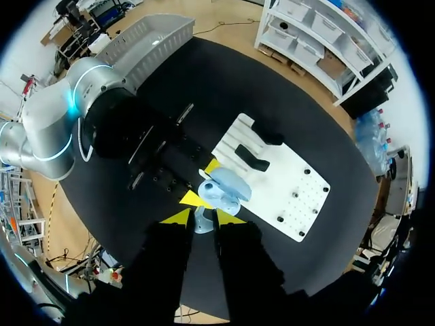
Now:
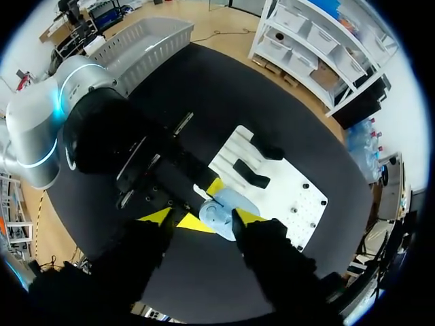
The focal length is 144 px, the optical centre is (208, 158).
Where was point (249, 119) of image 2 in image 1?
[250, 108]
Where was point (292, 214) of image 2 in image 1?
[294, 199]
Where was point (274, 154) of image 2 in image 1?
[274, 139]
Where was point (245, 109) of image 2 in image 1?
[246, 98]
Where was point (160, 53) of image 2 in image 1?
[165, 49]
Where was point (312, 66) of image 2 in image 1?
[318, 55]
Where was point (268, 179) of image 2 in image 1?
[268, 163]
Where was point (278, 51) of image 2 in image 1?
[283, 41]
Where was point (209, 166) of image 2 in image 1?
[213, 151]
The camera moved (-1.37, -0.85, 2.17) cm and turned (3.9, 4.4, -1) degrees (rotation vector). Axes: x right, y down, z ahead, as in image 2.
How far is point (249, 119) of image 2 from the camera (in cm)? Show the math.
Same point in image 1: (250, 108)
Lens distortion: too large to triangulate
Depth: about 29.2 cm
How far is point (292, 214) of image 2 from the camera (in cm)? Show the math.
Same point in image 1: (294, 199)
Lens distortion: too large to triangulate
Depth: about 24.8 cm
